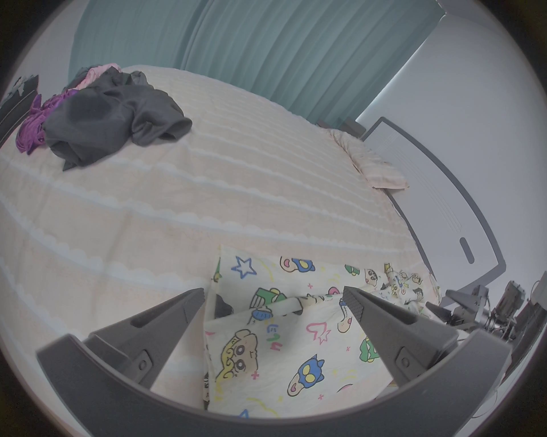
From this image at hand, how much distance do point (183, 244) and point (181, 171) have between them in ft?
0.396

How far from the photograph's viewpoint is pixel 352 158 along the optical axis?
830 mm

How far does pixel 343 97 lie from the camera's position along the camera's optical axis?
115.2 centimetres

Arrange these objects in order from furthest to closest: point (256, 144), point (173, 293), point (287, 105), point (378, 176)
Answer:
point (287, 105)
point (378, 176)
point (256, 144)
point (173, 293)

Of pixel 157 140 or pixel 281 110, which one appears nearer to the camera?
pixel 157 140

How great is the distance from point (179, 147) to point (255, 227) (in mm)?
203

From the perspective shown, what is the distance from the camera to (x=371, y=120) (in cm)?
112.5

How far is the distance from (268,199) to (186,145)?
0.612ft

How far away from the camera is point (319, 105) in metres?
1.223

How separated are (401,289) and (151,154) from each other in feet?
1.917

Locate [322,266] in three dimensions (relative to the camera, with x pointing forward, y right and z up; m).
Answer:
(0.212, 0.074, -0.073)

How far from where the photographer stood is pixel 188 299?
0.073m

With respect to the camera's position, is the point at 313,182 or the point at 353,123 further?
the point at 353,123

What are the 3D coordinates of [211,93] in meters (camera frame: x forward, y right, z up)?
(0.494, -0.269, 0.549)

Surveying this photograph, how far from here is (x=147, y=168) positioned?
0.172 metres

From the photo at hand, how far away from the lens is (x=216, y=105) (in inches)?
16.39

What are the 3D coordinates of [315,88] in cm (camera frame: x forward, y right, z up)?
(105.2, 39.2, 120.1)

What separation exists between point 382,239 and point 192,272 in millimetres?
523

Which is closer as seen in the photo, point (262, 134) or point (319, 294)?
point (319, 294)

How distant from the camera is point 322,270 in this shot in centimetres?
20.8

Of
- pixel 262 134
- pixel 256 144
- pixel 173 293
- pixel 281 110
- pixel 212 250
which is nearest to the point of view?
pixel 173 293

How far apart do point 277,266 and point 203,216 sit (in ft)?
0.372

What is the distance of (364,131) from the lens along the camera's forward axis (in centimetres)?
117.9
